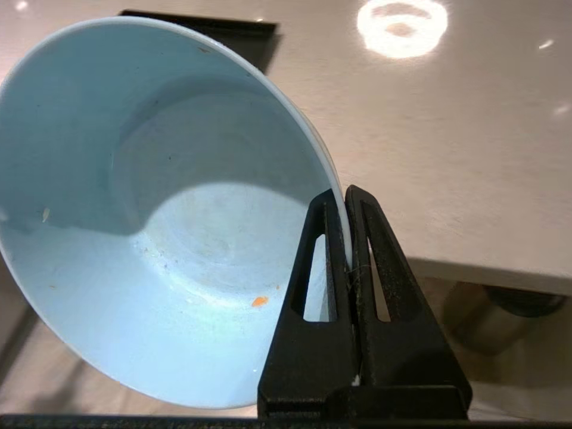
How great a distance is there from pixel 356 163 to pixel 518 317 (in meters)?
0.689

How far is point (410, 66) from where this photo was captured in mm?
499

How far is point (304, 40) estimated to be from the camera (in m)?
0.546

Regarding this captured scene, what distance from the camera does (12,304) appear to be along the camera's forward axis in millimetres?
1150

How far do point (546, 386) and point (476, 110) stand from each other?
0.860 meters

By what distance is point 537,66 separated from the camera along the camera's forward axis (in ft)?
1.580

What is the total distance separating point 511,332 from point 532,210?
2.329 feet

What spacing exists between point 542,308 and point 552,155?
24.01 inches

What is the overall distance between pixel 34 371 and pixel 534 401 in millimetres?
1433

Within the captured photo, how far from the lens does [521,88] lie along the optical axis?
462mm

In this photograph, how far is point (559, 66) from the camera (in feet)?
1.568

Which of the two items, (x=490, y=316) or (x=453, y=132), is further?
(x=490, y=316)

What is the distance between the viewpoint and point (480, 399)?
1.004 metres

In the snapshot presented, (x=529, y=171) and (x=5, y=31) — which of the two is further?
(x=5, y=31)

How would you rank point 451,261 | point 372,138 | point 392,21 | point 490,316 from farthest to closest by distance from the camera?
point 490,316 > point 392,21 > point 372,138 > point 451,261

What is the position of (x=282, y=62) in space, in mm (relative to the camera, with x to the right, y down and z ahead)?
(-4, -204, 520)

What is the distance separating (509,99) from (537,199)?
0.495ft

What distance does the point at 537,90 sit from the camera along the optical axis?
45.7 centimetres

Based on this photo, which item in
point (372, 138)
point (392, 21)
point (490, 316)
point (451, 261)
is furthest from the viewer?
point (490, 316)

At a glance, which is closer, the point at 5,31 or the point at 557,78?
the point at 557,78

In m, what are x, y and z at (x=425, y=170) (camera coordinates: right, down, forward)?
(0.150, -0.047, 0.403)

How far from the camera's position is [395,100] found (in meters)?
0.465

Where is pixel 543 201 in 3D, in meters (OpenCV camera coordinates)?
(0.261, -0.013, 0.370)
